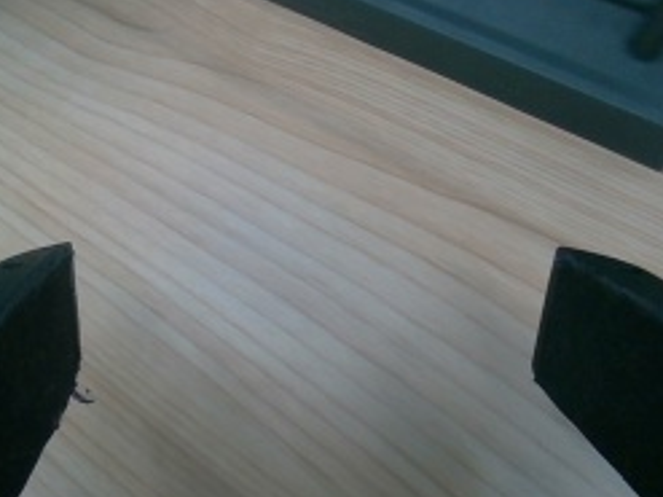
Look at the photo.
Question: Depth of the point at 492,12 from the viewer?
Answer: 17.1 centimeters.

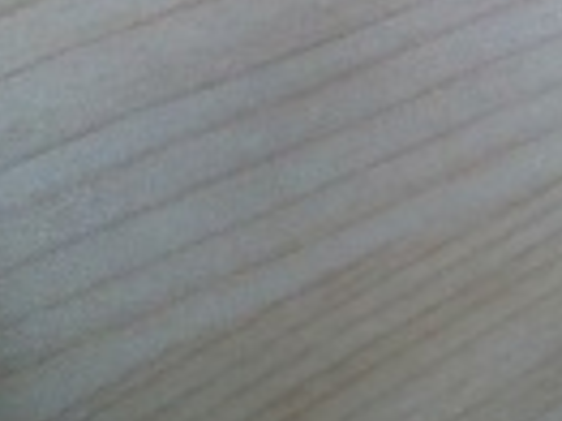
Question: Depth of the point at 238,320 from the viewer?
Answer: 9.6 centimeters.

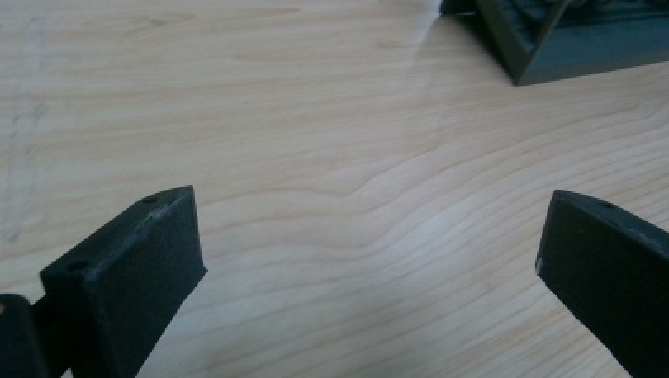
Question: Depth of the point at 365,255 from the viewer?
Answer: 13.8 centimeters.

